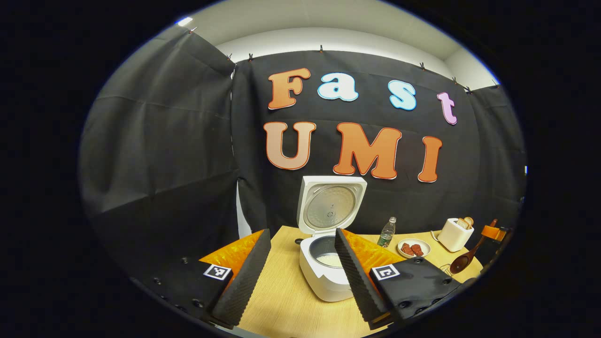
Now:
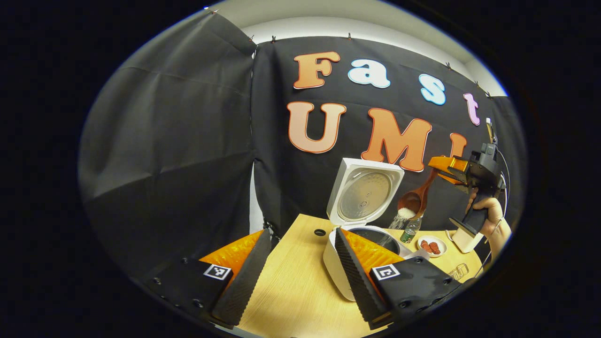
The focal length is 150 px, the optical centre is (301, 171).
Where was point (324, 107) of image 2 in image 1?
[296, 126]
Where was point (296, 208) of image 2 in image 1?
[280, 220]
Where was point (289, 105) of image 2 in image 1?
[265, 126]
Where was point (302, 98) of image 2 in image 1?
[276, 118]
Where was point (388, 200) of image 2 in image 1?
[355, 209]
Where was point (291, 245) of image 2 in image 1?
[273, 253]
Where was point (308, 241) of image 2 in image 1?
[289, 249]
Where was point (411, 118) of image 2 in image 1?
[379, 127]
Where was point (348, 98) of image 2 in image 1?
[318, 115]
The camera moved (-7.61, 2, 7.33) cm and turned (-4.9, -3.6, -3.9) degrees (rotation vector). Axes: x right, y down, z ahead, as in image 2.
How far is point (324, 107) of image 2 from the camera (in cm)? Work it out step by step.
In image 1: (296, 126)
Lens distortion: too large to triangulate
Depth by eye ≈ 71.9 cm
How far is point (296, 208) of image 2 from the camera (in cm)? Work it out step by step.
In image 1: (280, 220)
Lens distortion: too large to triangulate
Depth by eye ≈ 102.1 cm
